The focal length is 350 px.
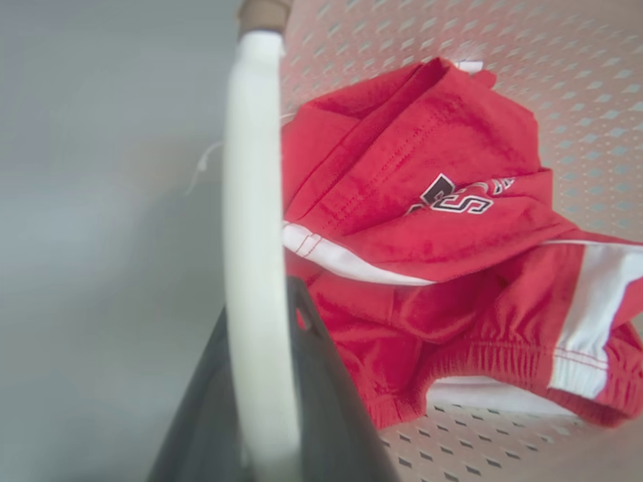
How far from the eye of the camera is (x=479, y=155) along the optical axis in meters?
0.22

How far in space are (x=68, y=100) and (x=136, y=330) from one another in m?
0.16

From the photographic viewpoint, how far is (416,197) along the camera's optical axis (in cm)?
21.1

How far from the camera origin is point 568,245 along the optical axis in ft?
0.63

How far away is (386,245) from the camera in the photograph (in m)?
0.19

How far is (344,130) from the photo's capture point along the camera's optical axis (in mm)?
210

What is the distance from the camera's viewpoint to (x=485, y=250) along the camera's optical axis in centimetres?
19.6

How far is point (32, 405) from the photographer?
0.19m

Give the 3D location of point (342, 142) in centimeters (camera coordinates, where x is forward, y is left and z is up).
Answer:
(20.8, -1.1, 5.7)

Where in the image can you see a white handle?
(248, 168)

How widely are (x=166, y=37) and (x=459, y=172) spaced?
0.709 feet

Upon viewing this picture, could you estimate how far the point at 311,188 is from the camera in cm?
19.7

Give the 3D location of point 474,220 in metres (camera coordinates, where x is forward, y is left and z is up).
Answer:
(0.200, -0.082, 0.011)

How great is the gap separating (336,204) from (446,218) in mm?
59

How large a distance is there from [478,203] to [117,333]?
235 millimetres
